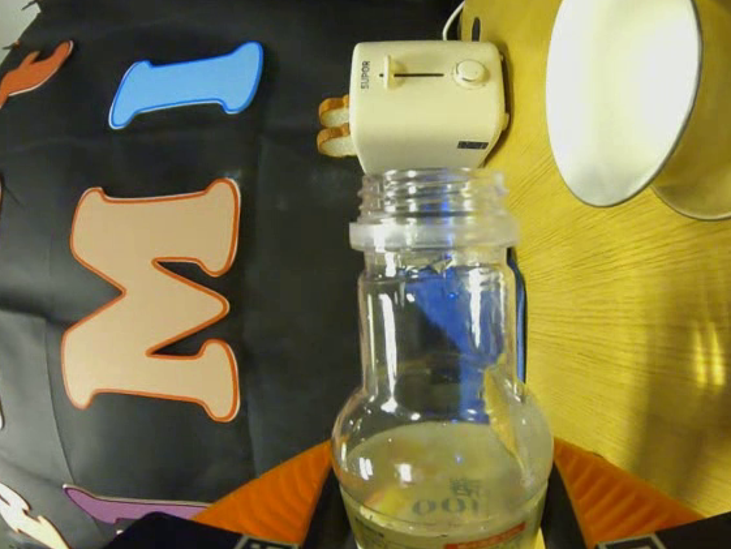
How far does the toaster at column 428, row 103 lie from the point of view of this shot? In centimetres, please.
33.6 centimetres
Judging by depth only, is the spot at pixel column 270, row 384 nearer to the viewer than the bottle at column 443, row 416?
No
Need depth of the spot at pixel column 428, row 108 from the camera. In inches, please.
13.3 inches
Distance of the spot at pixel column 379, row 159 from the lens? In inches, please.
17.6 inches
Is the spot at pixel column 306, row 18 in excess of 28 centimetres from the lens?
Yes
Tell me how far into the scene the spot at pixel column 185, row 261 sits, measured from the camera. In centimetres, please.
51.8 centimetres
